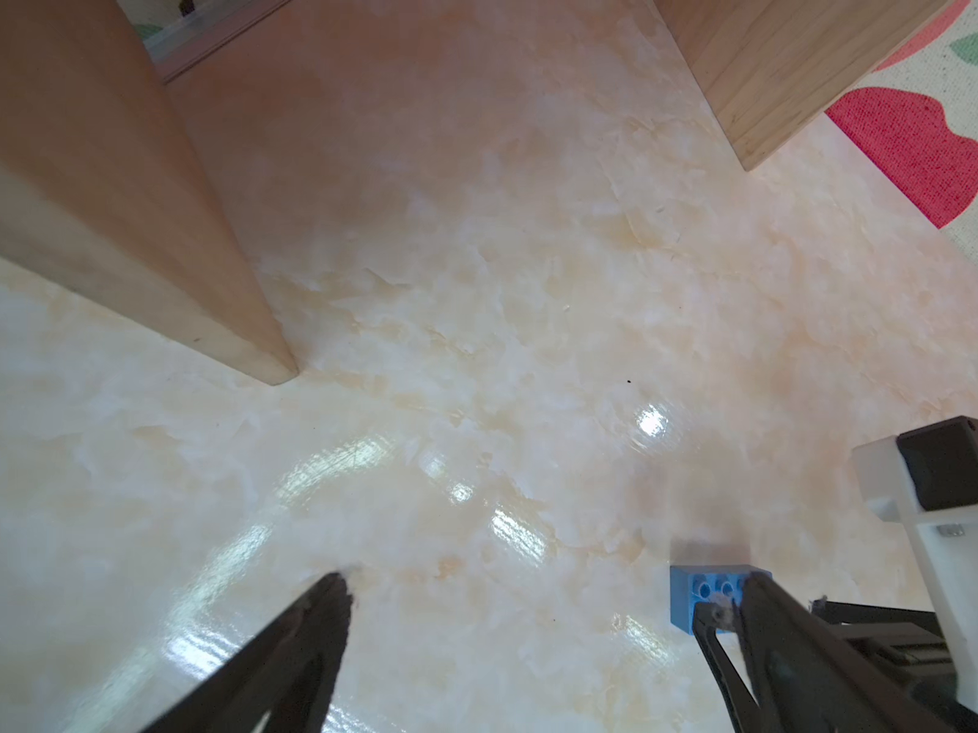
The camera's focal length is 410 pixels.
Would the gripper still be short of the blue lego brick at (695, 581) after advancing 200 mm in the direction it points? Return a boolean.
=> false
How far across, left or right, is the blue lego brick at (695, 581) from the jaws? Answer in a sentence.
=> The side offset from the fingertips to the blue lego brick at (695, 581) works out to 85 mm right.
